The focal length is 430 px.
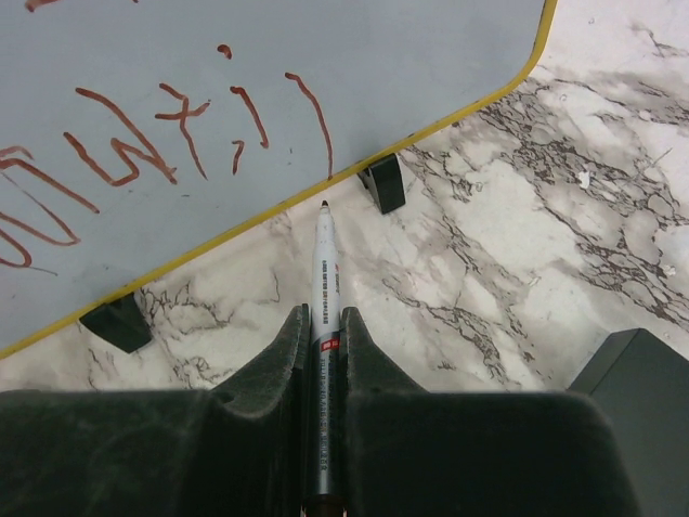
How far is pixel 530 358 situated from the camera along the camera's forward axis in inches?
7.27

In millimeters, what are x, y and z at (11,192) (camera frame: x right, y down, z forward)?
(-104, -21, 132)

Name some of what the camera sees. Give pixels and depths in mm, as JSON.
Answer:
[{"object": "marker", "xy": [322, 270], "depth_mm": 155}]

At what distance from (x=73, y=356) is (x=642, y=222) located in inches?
11.07

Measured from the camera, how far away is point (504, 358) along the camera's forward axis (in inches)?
7.31

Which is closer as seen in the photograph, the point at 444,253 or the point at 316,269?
the point at 316,269

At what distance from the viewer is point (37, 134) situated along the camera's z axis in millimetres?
121

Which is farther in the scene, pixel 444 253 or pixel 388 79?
pixel 444 253

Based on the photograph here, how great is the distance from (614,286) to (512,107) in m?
0.101

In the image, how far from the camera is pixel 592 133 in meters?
0.208

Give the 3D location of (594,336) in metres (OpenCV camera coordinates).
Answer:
(0.110, 0.034, 0.184)

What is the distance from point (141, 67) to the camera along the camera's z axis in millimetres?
118

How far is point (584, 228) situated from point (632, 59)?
0.321ft

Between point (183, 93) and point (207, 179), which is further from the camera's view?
point (207, 179)

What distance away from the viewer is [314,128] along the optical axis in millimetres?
164

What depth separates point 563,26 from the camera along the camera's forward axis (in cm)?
22.6

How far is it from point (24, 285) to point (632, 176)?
0.271 m

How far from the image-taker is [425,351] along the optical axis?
190 millimetres
